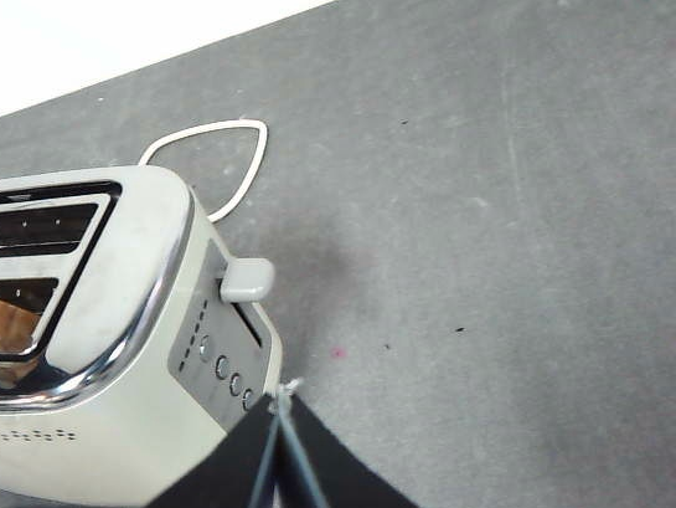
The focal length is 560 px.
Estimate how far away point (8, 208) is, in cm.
33.1
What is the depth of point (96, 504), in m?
0.384
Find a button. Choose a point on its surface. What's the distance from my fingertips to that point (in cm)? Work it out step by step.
Where the fingertips would meet: at (288, 403), depth ≈ 13.4 cm
Button: at (248, 280), depth ≈ 31.0 cm
Ahead = object depth − fingertip depth = 31.0 − 13.4 = 17.6 cm
Right of the fingertips ≈ -2.2 cm
Down from the fingertips ≈ -3.4 cm
Total distance = √(ahead² + right² + down²) = √(17.6² + (-2.2)² + (-3.4)²) = 18.1 cm
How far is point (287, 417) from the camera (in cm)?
11.3
